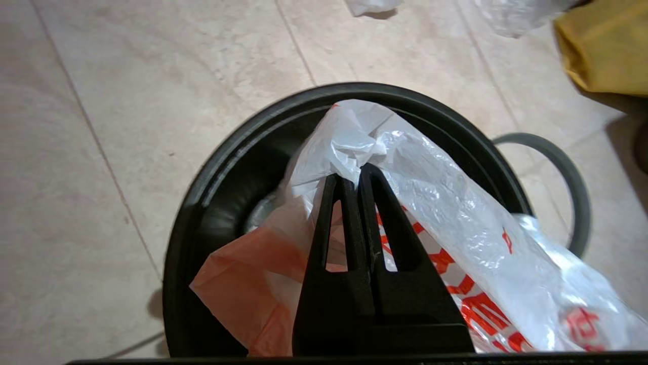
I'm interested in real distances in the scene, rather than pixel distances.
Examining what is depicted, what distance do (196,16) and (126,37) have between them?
9.9cm

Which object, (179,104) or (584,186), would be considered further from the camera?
(584,186)

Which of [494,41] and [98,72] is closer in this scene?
[98,72]

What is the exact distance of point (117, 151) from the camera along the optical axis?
1.400 ft

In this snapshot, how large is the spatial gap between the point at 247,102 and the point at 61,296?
332 mm

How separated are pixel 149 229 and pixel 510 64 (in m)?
0.631

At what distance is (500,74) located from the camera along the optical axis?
0.563 metres

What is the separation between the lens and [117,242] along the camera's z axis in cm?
41.0

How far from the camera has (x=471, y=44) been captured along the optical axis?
555 mm

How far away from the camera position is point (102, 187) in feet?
1.367

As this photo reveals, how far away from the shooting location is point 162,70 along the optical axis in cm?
45.4

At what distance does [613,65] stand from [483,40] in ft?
0.706

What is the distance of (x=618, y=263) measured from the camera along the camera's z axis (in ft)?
1.890

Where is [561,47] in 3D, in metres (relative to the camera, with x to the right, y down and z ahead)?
(0.440, -0.258, 0.595)

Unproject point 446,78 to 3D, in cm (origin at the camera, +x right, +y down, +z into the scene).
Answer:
(20.5, -17.9, 53.6)

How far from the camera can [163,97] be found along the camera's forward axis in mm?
449
